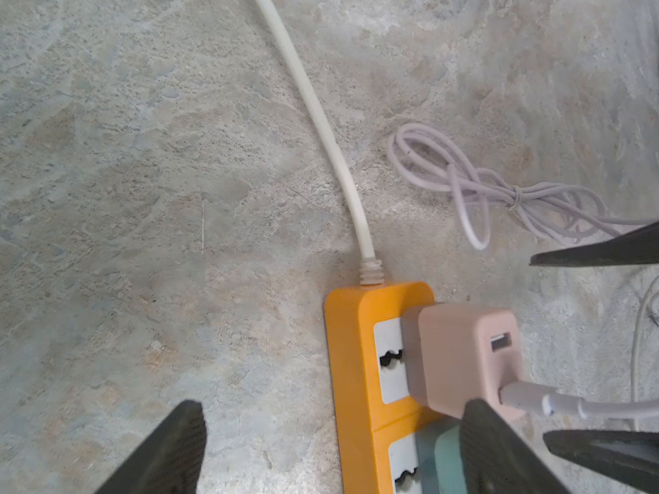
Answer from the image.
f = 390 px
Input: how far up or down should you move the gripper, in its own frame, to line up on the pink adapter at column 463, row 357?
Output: Down 4.3 cm.
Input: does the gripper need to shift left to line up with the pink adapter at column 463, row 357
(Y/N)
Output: N.
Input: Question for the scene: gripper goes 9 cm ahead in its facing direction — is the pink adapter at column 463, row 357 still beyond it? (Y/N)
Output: N.
